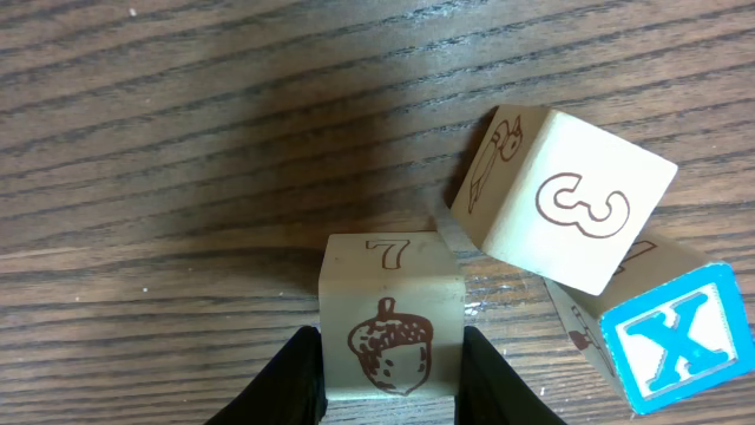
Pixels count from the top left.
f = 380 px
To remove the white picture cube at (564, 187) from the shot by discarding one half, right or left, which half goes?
right
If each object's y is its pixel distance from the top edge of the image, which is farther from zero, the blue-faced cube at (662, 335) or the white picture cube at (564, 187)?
the blue-faced cube
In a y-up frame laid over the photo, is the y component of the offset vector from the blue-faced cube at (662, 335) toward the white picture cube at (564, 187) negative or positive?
positive
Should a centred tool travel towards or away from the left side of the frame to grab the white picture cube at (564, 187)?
away from
